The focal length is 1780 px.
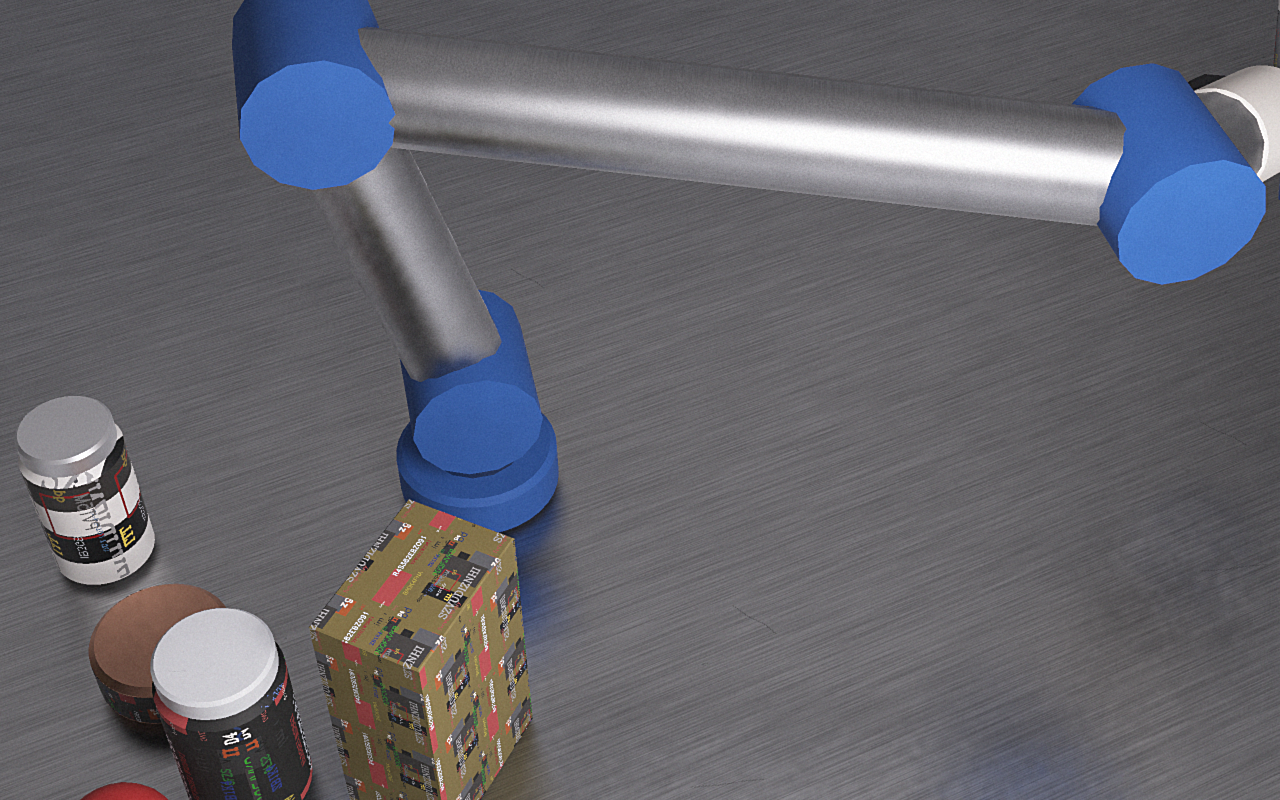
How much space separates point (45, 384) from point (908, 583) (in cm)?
62.4

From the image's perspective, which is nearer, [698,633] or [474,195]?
[698,633]

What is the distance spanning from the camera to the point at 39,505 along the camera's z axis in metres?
1.085

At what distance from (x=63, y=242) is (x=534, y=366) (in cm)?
40.0

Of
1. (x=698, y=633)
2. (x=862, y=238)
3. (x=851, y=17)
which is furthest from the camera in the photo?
(x=851, y=17)

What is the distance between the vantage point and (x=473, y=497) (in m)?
1.137

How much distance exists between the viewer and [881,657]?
1085 mm

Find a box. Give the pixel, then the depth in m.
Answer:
[426, 660], 0.885 m

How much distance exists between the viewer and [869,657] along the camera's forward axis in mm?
1085

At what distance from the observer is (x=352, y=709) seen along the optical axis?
93.9 centimetres

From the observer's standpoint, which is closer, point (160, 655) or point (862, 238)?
point (160, 655)

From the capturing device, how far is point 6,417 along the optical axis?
49.02 inches

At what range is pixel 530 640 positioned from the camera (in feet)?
3.604

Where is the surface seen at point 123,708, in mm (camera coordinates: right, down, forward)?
(-305, 182, 1050)

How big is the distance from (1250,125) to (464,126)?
426 millimetres

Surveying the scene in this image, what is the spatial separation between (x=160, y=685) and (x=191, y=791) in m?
0.090

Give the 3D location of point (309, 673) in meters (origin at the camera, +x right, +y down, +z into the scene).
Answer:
(-0.202, 0.167, 1.084)

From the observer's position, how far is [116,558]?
1.118m
